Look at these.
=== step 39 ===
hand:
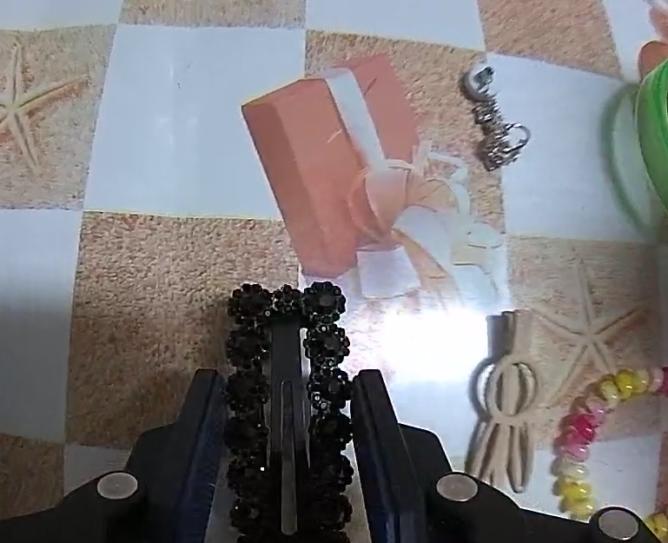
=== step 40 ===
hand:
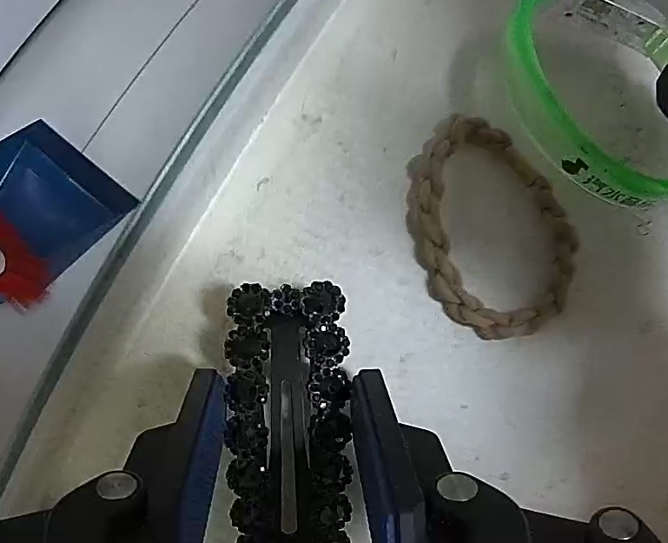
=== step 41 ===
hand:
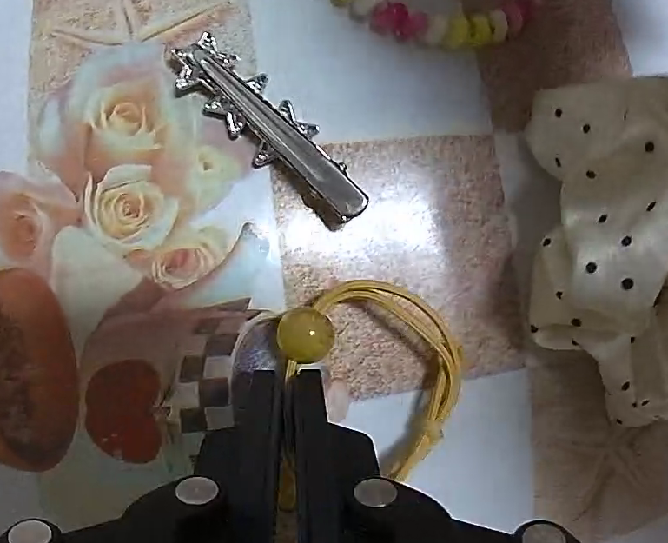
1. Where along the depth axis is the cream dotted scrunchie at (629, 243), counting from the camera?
The camera is 4.7 inches from the cream dotted scrunchie at (629, 243).
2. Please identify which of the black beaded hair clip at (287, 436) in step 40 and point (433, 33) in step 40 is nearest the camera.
The black beaded hair clip at (287, 436) in step 40, by the look of it.
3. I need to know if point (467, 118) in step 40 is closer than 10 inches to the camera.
yep
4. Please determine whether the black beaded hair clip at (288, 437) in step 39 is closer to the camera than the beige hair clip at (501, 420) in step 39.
yep
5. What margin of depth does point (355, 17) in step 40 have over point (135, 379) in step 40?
Depth difference is 1.0 inches.
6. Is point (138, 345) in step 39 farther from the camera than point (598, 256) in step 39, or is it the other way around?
It's point (598, 256) in step 39.
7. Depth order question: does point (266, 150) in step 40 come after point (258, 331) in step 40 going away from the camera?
yep
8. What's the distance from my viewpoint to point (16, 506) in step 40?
Looks like 4.2 inches.
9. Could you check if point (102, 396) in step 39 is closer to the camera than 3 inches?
nope
